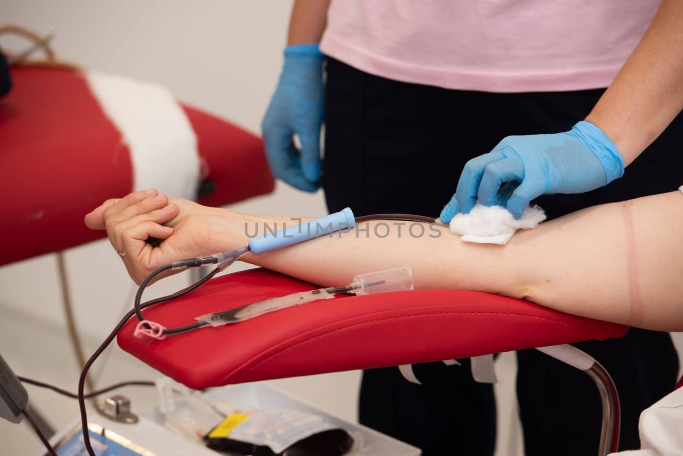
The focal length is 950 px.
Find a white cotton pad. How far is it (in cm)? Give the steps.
Position in the image: (493, 223)
Endpoints: (450, 229), (545, 217)
Apparent size = √((545 - 450)² + (229 - 217)²) = 96 px
Physical size ≈ 9.5 cm
Distance = focal length × physical size / apparent size = 950 × 9.5 / 96 = 94.0 cm
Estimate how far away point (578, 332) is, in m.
0.902
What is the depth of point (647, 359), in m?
1.130
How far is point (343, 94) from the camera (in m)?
1.204
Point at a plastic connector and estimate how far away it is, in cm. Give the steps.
Position in the image: (383, 281)
Endpoints: (349, 291), (412, 276)
Apparent size = √((412 - 349)² + (291 - 276)²) = 65 px
Physical size ≈ 6.3 cm
Distance = focal length × physical size / apparent size = 950 × 6.3 / 65 = 92.1 cm
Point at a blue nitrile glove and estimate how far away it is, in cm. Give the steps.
Position in the image: (536, 170)
Endpoints: (443, 208), (615, 148)
Apparent size = √((615 - 443)² + (208 - 148)²) = 182 px
Physical size ≈ 18.1 cm
Distance = focal length × physical size / apparent size = 950 × 18.1 / 182 = 94.5 cm
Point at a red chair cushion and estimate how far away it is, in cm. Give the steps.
Position in the image: (343, 330)
Endpoints: (118, 337), (623, 327)
Apparent size = √((623 - 118)² + (337 - 327)²) = 505 px
Physical size ≈ 44.5 cm
Distance = focal length × physical size / apparent size = 950 × 44.5 / 505 = 83.7 cm
